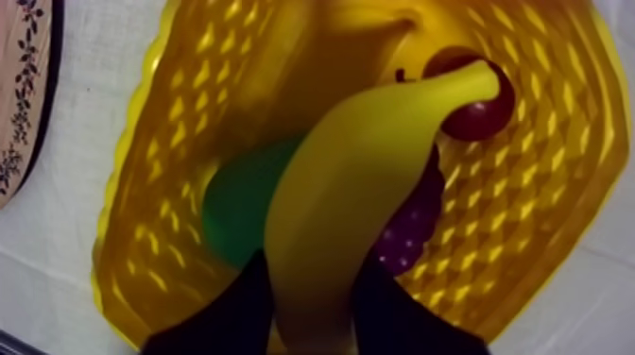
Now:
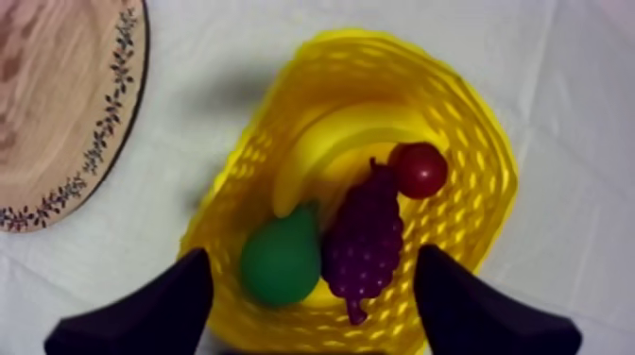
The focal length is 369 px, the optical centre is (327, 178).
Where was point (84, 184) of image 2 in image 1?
[19, 157]
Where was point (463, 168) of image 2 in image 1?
[538, 101]
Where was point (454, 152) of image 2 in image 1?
[526, 74]
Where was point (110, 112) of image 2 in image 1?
[26, 62]
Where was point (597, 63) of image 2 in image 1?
out of view
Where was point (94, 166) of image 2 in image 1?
[24, 133]
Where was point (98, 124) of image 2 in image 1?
[18, 79]
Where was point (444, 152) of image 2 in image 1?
[509, 71]
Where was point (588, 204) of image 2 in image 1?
out of view
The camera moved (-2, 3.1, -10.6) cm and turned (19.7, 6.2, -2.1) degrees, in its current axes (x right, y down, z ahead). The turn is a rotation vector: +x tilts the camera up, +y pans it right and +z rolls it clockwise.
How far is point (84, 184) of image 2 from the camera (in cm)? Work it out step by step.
Same point in image 1: (19, 157)
Lens distortion: too large to triangulate
Depth by eye: about 26.2 cm
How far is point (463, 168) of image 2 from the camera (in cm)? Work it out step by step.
Same point in image 1: (538, 101)
Lens distortion: too large to triangulate
Depth by eye: about 28.1 cm
